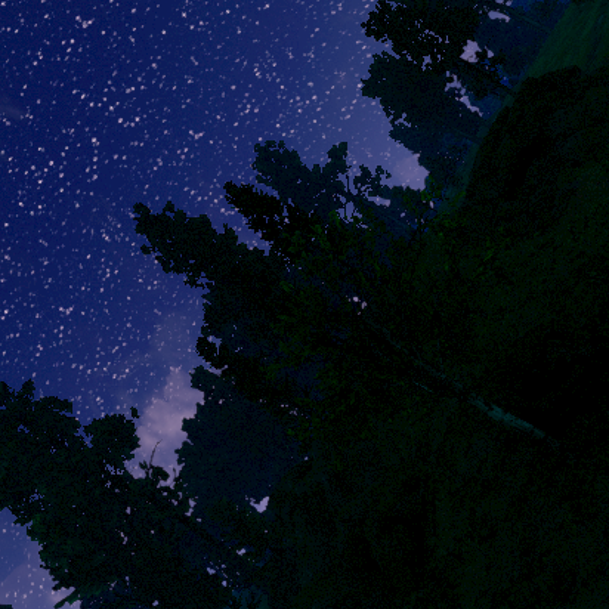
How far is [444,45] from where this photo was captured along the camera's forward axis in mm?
57007

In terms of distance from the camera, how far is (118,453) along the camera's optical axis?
6835 cm

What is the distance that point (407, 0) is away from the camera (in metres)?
57.5

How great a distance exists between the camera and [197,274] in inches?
2611

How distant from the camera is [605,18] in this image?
52523 millimetres

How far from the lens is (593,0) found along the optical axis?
60.5 meters

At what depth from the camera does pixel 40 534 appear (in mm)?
70134

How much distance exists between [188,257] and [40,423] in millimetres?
37058

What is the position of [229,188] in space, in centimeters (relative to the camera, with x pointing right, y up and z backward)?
(-659, 967, -4298)

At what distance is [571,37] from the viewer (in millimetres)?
62297

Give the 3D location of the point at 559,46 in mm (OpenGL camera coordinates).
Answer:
(32863, 32608, -66143)

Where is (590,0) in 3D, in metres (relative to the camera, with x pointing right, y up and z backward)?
(33.38, 34.83, -60.58)

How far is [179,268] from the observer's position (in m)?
67.1
